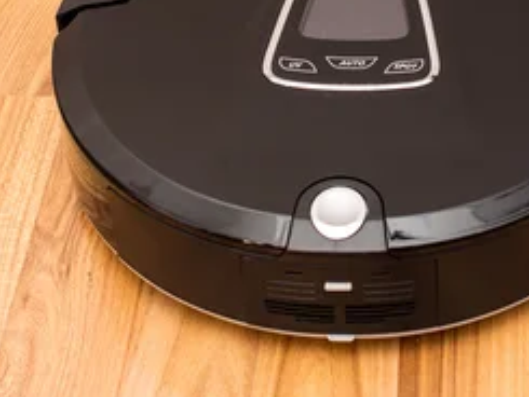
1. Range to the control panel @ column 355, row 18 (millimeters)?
1320 mm
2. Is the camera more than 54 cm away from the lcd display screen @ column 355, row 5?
yes
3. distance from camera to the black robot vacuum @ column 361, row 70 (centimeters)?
128.0 cm
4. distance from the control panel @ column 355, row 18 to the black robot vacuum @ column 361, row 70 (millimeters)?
50 mm
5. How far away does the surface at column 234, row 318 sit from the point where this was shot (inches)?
49.2 in
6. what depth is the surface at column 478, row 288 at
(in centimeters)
122.9 cm
